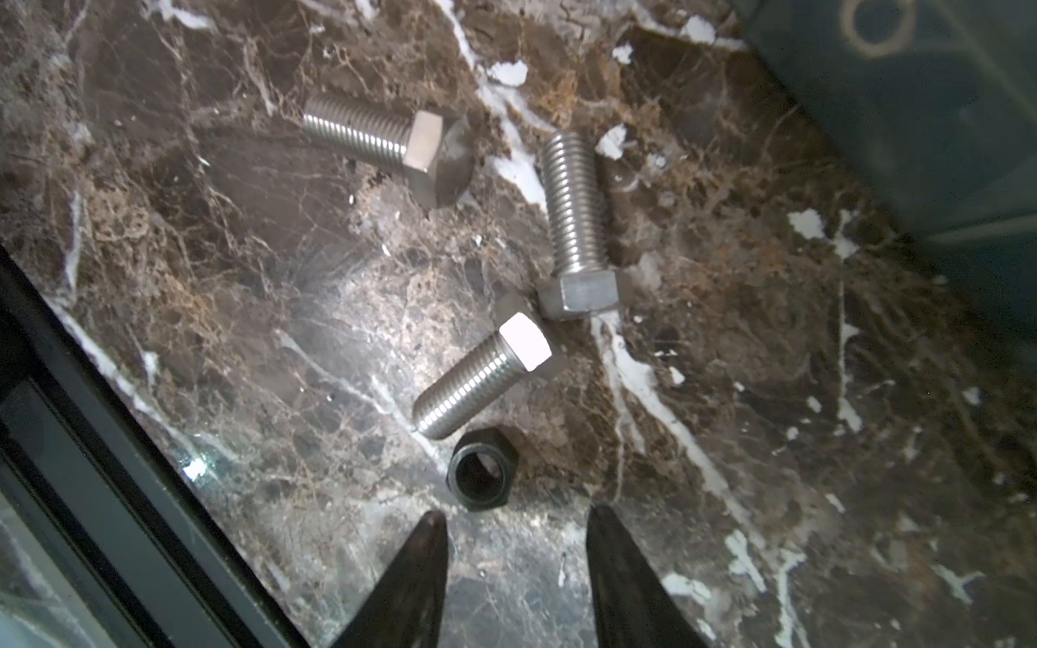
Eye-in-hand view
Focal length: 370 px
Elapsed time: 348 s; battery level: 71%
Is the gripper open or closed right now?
The gripper is open.

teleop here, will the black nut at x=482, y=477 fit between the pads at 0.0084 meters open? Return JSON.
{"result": false}

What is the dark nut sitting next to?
It is next to the threaded end of one of the silver bolts.

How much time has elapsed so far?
348 s

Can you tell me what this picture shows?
Three silver hex bolts and a dark hex nut lie on a brown marbled surface with white veins, with two black gripper fingers reaching in from the bottom edge.

